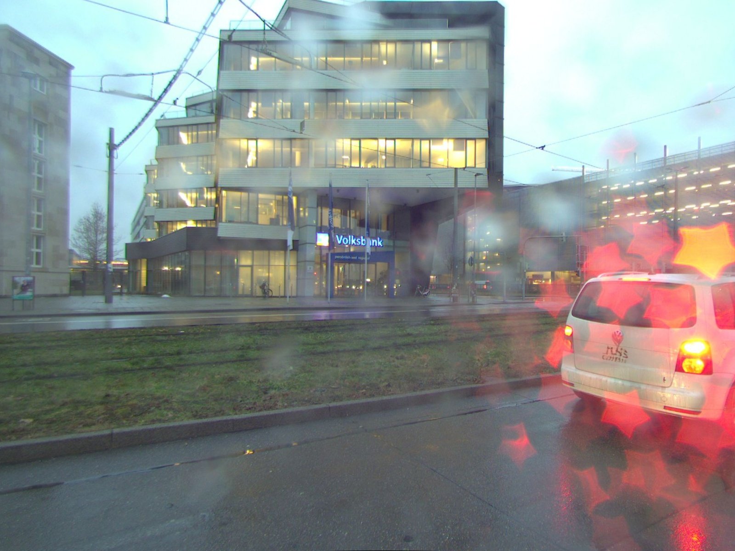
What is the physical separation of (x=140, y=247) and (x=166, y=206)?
575 centimetres

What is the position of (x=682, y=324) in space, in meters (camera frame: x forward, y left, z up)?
(4.24, -3.04, -0.46)

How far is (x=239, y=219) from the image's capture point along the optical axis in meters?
36.3

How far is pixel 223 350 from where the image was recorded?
8.70 metres

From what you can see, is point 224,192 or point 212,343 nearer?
point 212,343

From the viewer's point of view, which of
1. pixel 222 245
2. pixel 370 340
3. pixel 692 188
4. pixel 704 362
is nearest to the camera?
pixel 704 362

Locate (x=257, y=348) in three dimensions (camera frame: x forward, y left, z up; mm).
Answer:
(8861, 2141, -1354)

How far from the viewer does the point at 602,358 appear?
4.73 metres

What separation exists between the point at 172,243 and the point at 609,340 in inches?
1662

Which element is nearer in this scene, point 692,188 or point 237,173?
point 237,173

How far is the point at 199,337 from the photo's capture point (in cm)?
1050

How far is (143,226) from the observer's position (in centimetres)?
7689

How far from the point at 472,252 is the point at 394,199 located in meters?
11.9

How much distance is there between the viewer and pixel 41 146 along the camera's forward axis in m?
30.6

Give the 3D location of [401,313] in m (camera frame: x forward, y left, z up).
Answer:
(18.04, -1.38, -1.45)

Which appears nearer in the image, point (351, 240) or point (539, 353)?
point (539, 353)

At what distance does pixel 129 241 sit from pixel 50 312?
136 ft

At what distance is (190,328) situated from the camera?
1259 cm

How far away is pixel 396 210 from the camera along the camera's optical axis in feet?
150

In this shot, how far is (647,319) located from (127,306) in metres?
18.3

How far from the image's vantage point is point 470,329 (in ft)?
41.0

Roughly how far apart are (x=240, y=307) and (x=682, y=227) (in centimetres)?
8062

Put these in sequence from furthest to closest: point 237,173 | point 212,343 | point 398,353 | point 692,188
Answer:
point 692,188
point 237,173
point 212,343
point 398,353
